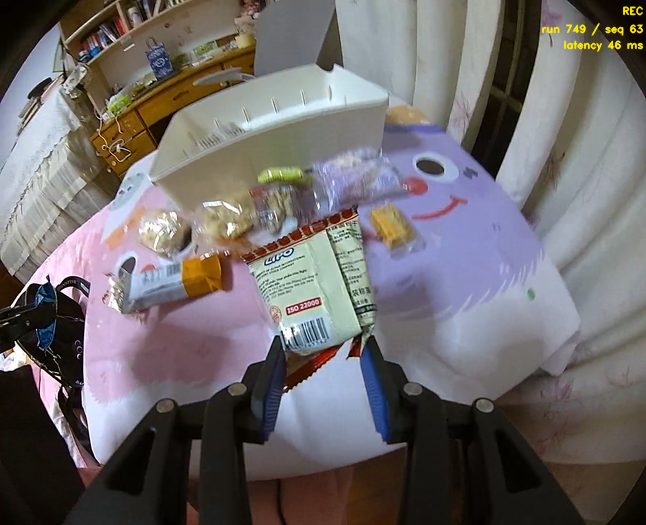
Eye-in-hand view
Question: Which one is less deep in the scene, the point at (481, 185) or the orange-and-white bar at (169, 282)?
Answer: The orange-and-white bar at (169, 282)

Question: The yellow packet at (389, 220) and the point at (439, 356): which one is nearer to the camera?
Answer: The point at (439, 356)

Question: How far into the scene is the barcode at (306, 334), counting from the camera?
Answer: About 10.5 cm

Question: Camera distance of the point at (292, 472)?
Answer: About 15.7 cm

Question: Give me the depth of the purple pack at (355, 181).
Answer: About 24.5 cm

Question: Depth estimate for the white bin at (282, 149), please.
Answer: About 25.8 cm

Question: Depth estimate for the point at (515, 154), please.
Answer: About 21.3 cm

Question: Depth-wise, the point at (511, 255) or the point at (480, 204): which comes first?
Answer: The point at (511, 255)

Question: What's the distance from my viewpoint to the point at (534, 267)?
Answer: About 20.7 cm

